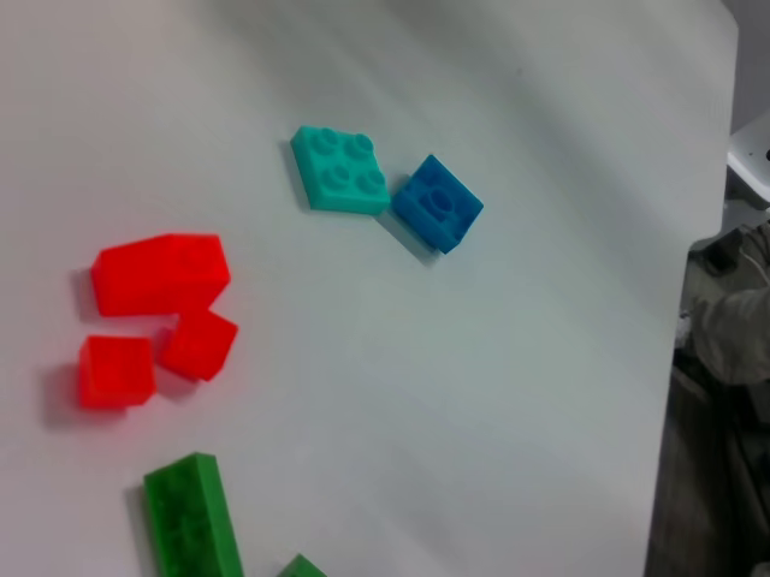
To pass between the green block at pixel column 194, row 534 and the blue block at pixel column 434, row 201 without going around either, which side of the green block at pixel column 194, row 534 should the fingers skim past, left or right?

right

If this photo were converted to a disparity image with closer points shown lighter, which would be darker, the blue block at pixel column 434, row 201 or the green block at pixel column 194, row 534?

the blue block

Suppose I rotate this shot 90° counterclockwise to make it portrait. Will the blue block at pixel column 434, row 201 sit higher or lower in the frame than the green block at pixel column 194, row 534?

higher

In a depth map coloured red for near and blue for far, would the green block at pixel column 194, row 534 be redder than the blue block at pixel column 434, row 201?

yes

